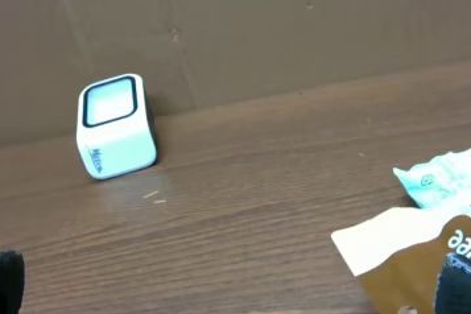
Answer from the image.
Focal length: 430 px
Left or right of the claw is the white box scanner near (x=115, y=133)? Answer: left
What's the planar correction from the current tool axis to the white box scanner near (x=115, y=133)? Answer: 13.9cm to the left, 16.1cm down
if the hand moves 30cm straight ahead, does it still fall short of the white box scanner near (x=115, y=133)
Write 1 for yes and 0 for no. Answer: 1
